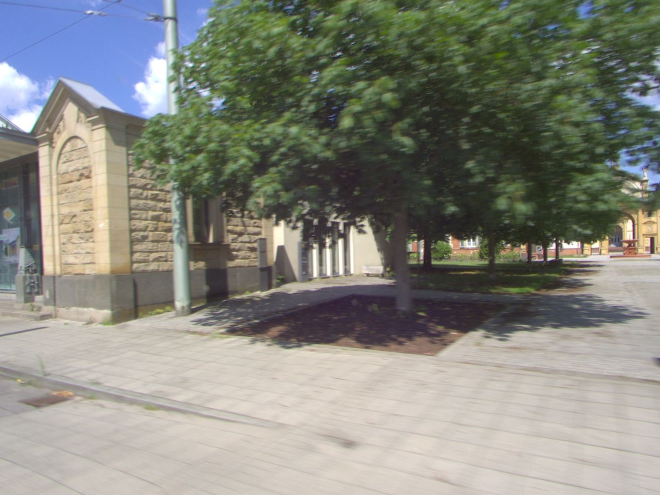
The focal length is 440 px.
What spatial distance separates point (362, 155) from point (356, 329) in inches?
135

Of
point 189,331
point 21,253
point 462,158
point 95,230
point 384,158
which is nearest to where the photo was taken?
point 384,158

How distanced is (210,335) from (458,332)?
4.41 m

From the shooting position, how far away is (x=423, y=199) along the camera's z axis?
22.6 ft

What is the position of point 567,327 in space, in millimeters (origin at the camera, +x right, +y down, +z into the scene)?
(4081, 1319, 7354)

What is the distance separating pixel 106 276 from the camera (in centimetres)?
959

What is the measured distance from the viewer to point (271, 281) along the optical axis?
13.9 m

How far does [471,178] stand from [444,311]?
12.6 feet

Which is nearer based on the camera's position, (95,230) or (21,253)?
(95,230)

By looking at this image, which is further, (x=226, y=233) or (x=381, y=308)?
(x=226, y=233)

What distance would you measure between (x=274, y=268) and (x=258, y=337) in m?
6.43

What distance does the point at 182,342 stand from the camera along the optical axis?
746 centimetres

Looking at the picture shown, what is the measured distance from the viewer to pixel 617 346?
19.0ft

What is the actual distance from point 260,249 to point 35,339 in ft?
20.3

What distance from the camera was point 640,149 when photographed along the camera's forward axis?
20.5ft

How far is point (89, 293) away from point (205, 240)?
320 cm

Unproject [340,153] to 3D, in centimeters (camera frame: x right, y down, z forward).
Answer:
(13, -109, 533)

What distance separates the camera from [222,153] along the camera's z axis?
5.54m

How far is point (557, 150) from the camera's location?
6361mm

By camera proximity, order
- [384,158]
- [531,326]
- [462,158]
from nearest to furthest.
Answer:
[384,158] < [462,158] < [531,326]

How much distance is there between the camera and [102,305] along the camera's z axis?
9.66 metres

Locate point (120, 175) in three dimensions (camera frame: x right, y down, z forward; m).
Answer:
(-4.63, -1.52, 9.81)

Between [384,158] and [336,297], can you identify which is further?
[336,297]
